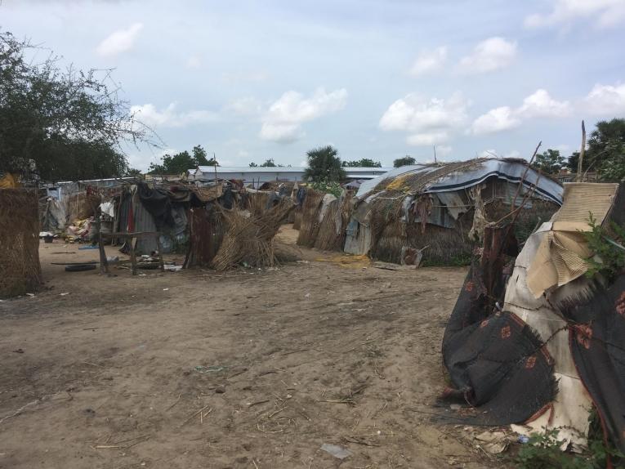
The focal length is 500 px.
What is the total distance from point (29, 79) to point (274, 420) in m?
9.60

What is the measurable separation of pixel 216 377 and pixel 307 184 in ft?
92.4

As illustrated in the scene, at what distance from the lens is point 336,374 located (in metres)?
4.81

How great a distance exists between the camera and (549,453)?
304 cm

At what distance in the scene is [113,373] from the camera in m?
4.78

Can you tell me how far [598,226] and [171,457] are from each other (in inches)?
129

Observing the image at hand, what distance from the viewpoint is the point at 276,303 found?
8266mm

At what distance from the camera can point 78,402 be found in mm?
4113

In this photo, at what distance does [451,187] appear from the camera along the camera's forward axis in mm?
13375

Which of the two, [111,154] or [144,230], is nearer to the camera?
[111,154]

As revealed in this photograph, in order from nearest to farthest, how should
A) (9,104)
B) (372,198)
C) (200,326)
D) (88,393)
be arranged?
(88,393) < (200,326) < (9,104) < (372,198)

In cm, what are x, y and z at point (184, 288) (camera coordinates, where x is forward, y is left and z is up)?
(972, 249, -104)

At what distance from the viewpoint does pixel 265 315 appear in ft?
24.1

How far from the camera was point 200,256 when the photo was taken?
1216cm

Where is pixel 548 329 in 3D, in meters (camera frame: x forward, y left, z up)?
(3.67, -1.73, -0.70)

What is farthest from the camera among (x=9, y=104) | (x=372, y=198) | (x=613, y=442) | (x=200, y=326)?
(x=372, y=198)

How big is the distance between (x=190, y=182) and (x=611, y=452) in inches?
812

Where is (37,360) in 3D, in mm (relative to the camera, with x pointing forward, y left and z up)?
(5152, 2836, -1300)

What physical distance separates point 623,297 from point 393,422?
182cm

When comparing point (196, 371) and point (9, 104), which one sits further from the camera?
point (9, 104)

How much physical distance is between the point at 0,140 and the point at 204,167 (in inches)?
1695

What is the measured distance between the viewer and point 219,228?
1255cm

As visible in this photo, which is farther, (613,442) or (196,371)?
(196,371)
